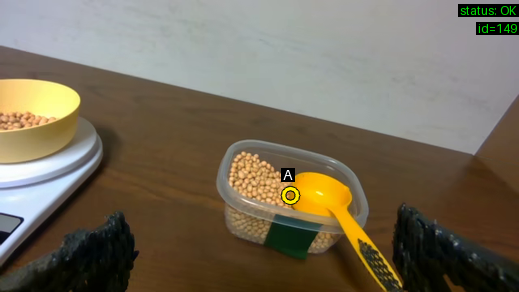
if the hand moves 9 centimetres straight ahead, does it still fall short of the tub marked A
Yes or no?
Yes.
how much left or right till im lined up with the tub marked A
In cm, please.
Right 3.6 centimetres.
